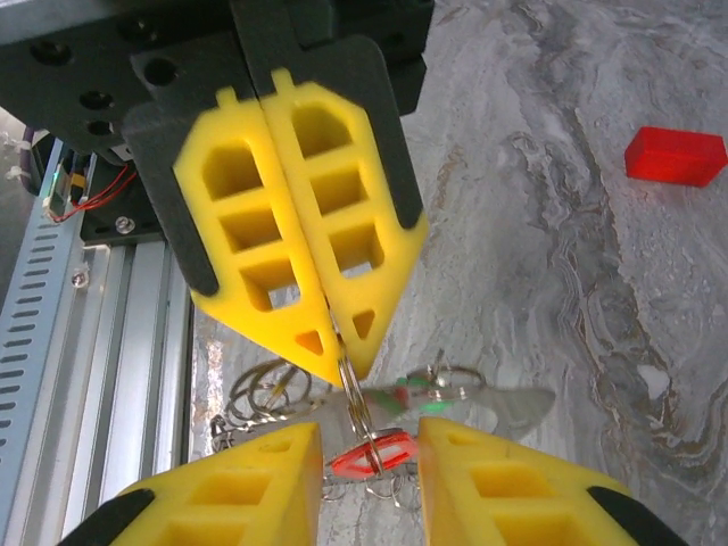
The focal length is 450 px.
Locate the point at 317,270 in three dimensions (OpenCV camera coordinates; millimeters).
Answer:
(-10, -1, 92)

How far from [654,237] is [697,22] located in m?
0.301

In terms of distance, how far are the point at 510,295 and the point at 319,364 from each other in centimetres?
24.2

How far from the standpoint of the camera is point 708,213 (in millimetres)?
341

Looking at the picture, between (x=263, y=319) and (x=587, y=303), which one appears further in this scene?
(x=587, y=303)

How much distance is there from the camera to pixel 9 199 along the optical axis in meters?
0.363

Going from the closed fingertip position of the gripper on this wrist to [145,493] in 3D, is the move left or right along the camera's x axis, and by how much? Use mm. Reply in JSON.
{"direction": "left", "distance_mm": 33}

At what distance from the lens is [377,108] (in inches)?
3.52

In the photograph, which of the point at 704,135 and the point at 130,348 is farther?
the point at 704,135

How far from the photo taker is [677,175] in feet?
1.139

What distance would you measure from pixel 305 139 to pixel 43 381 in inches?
11.51

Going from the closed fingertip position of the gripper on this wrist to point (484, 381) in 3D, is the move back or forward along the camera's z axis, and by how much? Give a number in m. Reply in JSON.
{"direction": "forward", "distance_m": 0.181}

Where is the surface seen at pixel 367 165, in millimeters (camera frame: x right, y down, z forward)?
(0, -22, 91)

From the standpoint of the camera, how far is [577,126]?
15.37 inches

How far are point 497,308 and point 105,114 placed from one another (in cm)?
26.0

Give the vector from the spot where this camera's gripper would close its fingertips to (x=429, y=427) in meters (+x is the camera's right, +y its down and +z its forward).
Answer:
(0.011, -0.006, -0.008)

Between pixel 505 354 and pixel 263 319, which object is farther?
pixel 505 354

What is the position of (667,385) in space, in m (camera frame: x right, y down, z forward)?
(0.190, 0.070, 0.276)

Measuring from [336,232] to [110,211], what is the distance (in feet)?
1.046

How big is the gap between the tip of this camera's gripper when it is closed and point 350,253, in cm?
4.1

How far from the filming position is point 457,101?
16.10 inches

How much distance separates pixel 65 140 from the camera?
107 millimetres

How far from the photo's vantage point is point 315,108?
8.8 cm

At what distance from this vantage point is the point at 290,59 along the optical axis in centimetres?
8.6

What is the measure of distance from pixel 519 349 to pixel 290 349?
23.1 cm

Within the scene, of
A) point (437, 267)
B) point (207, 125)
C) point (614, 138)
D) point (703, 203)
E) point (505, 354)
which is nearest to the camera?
point (207, 125)

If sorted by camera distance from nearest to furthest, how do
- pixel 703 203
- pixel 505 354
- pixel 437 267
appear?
pixel 505 354
pixel 437 267
pixel 703 203
